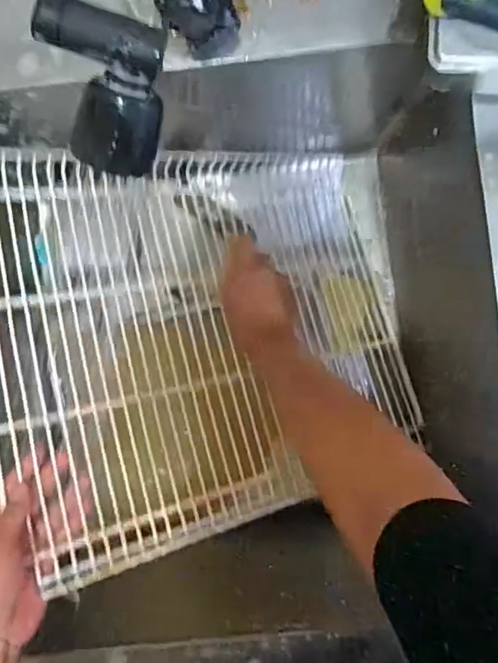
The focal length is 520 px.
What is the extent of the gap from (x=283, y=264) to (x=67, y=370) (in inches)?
11.55

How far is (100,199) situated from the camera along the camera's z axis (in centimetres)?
54.9

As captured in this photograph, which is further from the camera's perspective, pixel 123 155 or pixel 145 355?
pixel 145 355

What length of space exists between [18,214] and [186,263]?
181 mm

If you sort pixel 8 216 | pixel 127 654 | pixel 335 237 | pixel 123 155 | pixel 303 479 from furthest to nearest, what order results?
1. pixel 335 237
2. pixel 303 479
3. pixel 8 216
4. pixel 127 654
5. pixel 123 155

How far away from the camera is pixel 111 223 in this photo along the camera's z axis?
55.1 centimetres

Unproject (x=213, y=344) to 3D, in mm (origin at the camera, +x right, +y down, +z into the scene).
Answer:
(-40, 14, 570)

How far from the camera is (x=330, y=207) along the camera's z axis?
70.5 centimetres

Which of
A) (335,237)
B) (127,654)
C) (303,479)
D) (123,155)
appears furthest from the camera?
(335,237)

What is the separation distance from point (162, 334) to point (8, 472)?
0.20 m

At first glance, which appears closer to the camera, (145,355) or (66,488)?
(66,488)

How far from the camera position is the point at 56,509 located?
46.0cm

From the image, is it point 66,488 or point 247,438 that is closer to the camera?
point 66,488

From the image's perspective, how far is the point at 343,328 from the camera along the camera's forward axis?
653 mm

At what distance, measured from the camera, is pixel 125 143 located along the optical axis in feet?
0.97

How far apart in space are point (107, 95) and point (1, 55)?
23.9 centimetres

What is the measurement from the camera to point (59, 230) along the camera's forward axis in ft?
1.72

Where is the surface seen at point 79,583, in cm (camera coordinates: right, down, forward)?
(-14.4, 21.3, 44.0)

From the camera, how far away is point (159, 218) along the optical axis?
1.907 ft

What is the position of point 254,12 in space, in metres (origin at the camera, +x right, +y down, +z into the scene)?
(0.005, -0.282, 0.447)

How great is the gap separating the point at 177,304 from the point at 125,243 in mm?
87

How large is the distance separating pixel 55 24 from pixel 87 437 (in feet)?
1.14

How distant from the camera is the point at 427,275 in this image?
707mm
